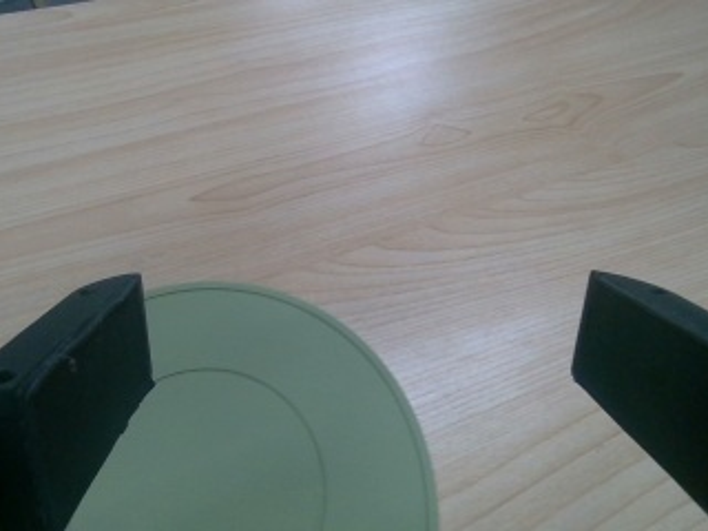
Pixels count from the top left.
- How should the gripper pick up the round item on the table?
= Grip it gently by the rim.
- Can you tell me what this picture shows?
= A round green plate-like disc lies on a light wood-grain table, with two dark gripper fingers reaching in from the left and right edges.
- How far off is the point at (96, 204) from whoever took this picture (centimeters)? Just the number.
= 21.4
- At what distance from the camera does the point at (706, 436) appear (centimeters)? Just the number.
= 7.5
- What distance is the plate @ (273, 441) from the camera at (centimeters)? Just the number.
= 16.7
